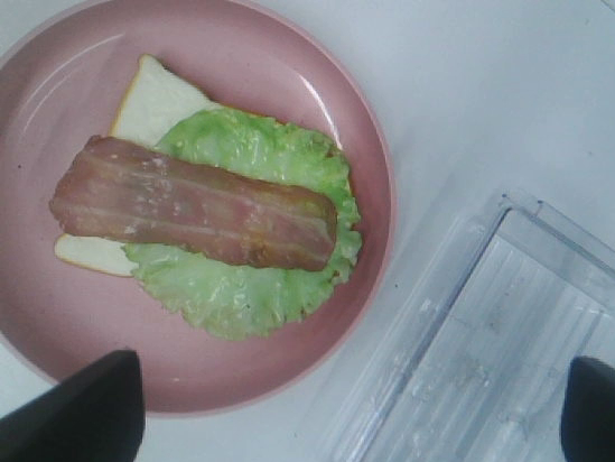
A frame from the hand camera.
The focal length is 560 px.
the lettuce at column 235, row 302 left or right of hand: left
